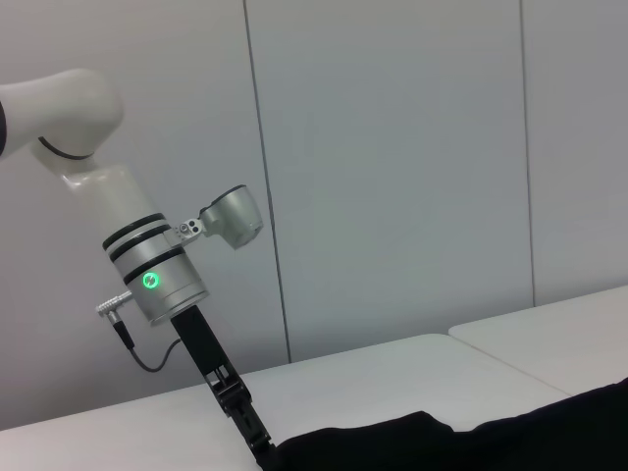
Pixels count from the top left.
Which is closer to the camera if you compare the spot at [377, 248] and the shirt @ [471, 443]? Reply in plain English.
It looks like the shirt @ [471, 443] is nearer.

How much depth separates the spot at [545, 419] from the spot at [127, 435]? Reply in plain English.
It's 85 millimeters deeper.

Looking at this photo, what's the depth of the spot at [415, 172]? Reply in plain English.
Estimated at 849 millimeters.

how far away is the shirt @ [471, 443] from the spot at [377, 248]
Reply in plain English.
roughly 386 millimeters

How far do you reckon the spot at [415, 172] is from the spot at [412, 88]? Reply in plain English.
roughly 115 millimeters

The spot at [345, 96] to the spot at [127, 435], how far? Reply in plain English.
Roughly 496 millimeters in a straight line.

How far away from the viewer does the spot at [412, 88] sit? Reply in plain English.
825 millimeters.

